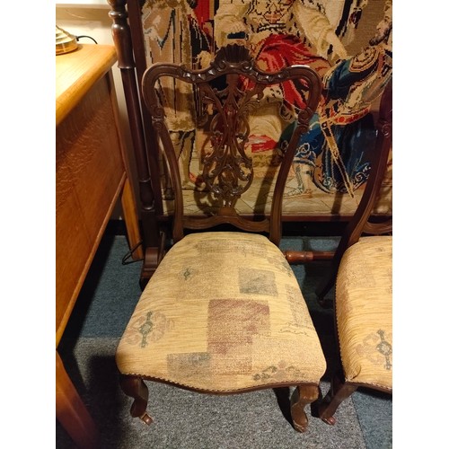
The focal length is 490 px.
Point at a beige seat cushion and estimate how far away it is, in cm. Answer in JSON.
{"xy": [222, 319], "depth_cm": 122.0}
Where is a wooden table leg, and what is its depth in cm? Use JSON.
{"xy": [131, 220], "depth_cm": 182.7}
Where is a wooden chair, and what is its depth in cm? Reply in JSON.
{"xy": [232, 263], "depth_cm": 135.7}
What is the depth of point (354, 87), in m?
1.498
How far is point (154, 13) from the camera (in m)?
1.355
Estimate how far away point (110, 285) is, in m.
1.852
